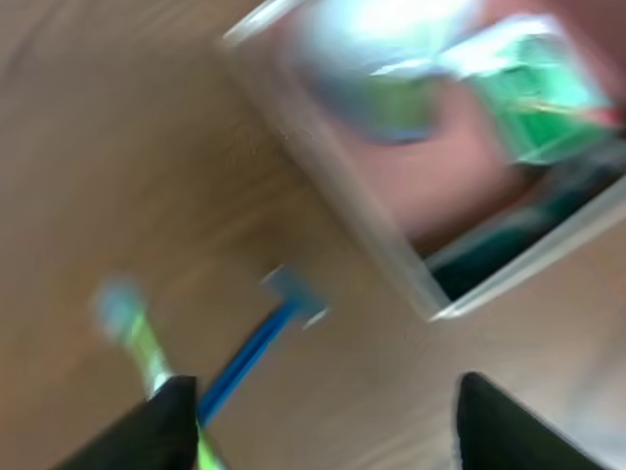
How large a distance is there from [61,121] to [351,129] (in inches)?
9.40

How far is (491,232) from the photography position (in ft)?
0.962

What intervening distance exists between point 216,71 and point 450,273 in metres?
0.230

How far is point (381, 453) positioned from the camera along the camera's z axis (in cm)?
28.3

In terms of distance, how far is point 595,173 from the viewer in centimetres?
28.6

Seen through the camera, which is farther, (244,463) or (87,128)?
(87,128)

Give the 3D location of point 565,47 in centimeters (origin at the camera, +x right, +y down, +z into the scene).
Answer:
(16.8, -12.5, 30.3)

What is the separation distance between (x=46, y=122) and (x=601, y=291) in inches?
16.81

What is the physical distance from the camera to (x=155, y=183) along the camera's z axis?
348 mm

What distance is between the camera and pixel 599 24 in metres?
0.283

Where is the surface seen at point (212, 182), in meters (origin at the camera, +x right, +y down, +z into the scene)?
(-0.074, -0.039, 0.339)

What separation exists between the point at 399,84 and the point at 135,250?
0.226m

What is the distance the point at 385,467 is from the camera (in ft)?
0.923

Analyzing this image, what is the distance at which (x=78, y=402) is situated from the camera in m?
0.327

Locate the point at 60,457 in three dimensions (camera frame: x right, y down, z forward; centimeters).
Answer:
(-17.8, 15.7, 32.2)

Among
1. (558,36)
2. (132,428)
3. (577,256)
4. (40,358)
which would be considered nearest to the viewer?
(132,428)

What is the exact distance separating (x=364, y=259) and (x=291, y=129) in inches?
4.27

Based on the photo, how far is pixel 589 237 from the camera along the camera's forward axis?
0.282m

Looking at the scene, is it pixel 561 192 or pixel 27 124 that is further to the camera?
pixel 27 124

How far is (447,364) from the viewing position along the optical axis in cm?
28.5

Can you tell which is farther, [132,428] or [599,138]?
[599,138]

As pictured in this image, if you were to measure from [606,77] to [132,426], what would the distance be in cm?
33.9

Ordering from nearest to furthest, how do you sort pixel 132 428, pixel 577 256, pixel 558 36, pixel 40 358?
pixel 132 428 < pixel 577 256 < pixel 558 36 < pixel 40 358
